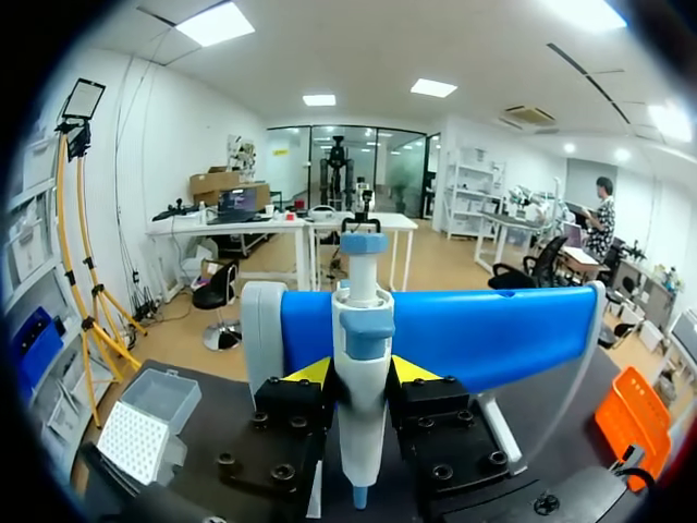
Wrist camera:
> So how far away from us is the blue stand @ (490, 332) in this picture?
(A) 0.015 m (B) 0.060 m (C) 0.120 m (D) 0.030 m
C
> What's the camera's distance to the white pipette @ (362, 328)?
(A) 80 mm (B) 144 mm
A
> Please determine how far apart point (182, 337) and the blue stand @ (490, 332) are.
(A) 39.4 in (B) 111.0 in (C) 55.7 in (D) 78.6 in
D
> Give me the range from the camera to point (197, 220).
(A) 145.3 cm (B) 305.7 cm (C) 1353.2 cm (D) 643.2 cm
A
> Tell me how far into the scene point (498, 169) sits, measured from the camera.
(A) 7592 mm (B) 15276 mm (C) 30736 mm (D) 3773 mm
D
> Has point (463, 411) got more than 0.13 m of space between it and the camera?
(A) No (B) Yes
A
